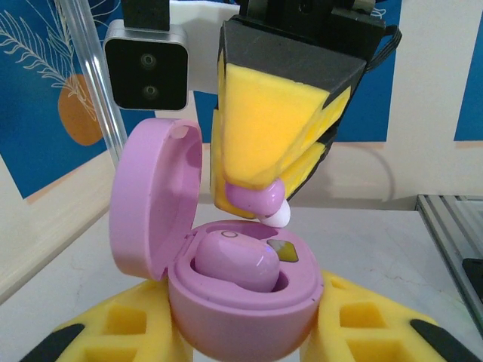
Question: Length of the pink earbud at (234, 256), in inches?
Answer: 0.8 in end to end.

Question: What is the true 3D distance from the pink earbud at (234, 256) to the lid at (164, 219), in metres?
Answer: Just about 0.031 m.

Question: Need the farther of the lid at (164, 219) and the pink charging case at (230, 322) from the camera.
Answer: The lid.

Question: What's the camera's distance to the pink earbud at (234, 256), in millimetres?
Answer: Somewhere near 69 mm.

